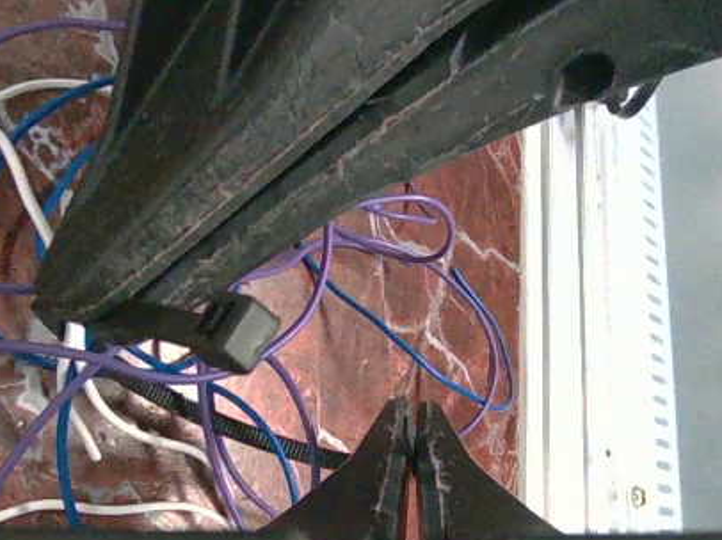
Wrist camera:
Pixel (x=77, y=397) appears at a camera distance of 15.6 centimeters.
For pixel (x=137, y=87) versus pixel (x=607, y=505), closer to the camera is pixel (x=137, y=87).
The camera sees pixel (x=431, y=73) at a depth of 9.4 centimeters.
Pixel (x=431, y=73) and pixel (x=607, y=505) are 24.5 centimeters apart.
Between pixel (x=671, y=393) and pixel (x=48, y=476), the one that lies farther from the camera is pixel (x=671, y=393).
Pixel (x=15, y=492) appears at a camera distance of 14.3 centimeters.
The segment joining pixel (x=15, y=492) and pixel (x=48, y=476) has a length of 0.7 centimeters.
